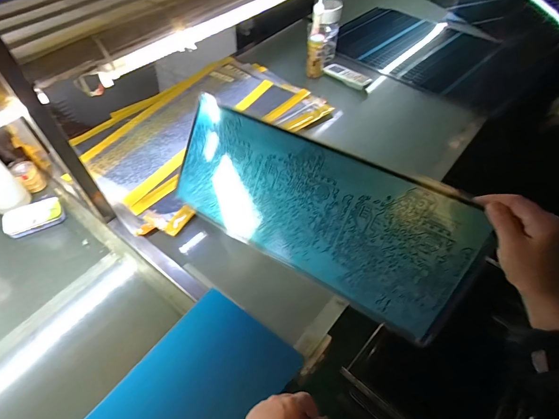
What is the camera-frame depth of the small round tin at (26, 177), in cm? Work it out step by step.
Edge pixels: (17, 162), (43, 190)
True size across the view ≈ 8.8 cm
Size in pixels = √((43 − 17)² + (190 − 162)²) = 38 px
Focal length ≈ 320 px
Distance = focal length × true size ÷ size in pixels = 320 × 8.8 ÷ 38 = 74.1 cm
